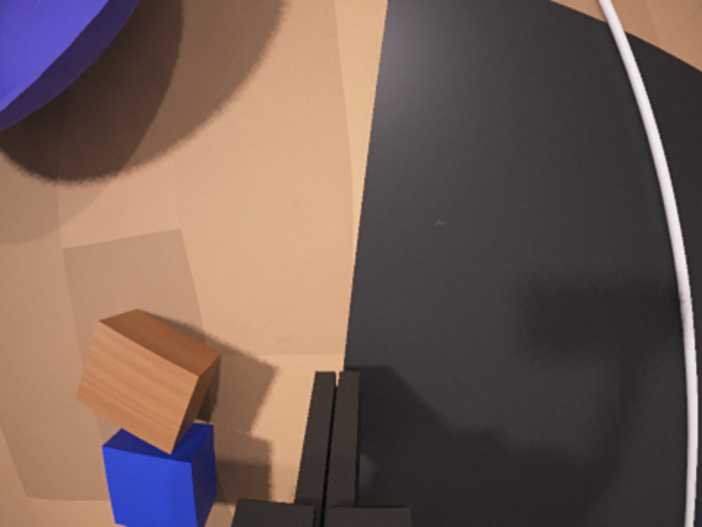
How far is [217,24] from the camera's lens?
122 millimetres

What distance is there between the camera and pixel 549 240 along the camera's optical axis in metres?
0.130

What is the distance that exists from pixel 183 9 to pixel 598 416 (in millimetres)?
215

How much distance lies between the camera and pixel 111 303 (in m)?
0.121

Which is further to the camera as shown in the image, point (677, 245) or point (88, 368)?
point (677, 245)

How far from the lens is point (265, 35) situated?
4.84 inches

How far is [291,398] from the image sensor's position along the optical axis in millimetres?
126

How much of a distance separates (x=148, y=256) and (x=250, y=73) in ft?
0.219

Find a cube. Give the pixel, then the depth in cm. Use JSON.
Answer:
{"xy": [161, 479], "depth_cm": 9.6}

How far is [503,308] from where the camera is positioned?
13.0 centimetres

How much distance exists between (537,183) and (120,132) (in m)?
0.141

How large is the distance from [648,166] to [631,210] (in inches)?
0.87

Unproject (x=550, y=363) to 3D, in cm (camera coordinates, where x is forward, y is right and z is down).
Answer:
(13.1, 7.0, 3.5)

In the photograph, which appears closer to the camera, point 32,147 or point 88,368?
point 88,368

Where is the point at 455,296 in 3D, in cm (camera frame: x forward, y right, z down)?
(12.8, 3.3, 1.0)

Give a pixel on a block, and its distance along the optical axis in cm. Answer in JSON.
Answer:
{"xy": [146, 376], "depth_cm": 9.7}

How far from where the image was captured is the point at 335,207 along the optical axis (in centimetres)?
12.6

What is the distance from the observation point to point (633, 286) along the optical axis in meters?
0.134
